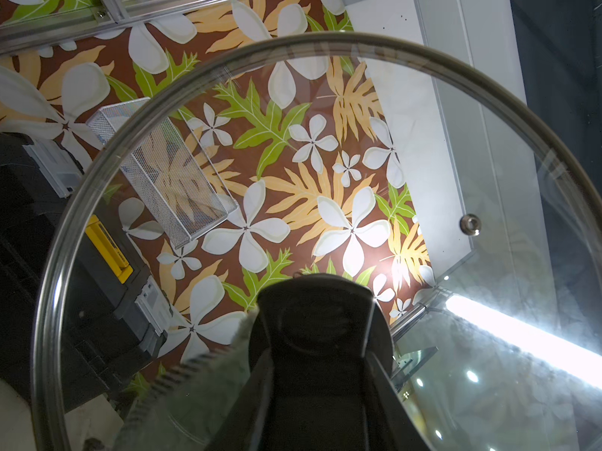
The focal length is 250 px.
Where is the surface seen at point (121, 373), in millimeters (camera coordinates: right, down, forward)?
(-302, 236, 460)

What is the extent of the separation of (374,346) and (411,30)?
1015 mm

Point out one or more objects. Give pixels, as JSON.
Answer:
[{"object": "cloth", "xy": [196, 391]}, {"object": "metal-ringed vent", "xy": [470, 224]}]

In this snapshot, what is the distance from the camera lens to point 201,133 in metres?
0.64

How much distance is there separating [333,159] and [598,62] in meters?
1.58

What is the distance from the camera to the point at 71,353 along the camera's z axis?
0.43 m

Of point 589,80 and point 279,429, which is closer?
point 279,429

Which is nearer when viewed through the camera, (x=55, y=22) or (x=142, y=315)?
(x=142, y=315)

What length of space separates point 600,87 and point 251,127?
1.80 metres

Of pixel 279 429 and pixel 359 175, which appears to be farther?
pixel 359 175

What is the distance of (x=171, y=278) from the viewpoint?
653mm

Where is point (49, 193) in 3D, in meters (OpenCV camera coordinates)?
(-0.371, -0.045, 0.408)

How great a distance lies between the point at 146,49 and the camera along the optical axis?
1.962ft

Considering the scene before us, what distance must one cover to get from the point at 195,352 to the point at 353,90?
31.87 inches

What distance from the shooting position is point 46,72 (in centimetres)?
55.8

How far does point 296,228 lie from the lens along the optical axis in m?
0.72

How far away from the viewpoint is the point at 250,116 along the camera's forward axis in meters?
0.67

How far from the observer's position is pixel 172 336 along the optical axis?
2.198ft
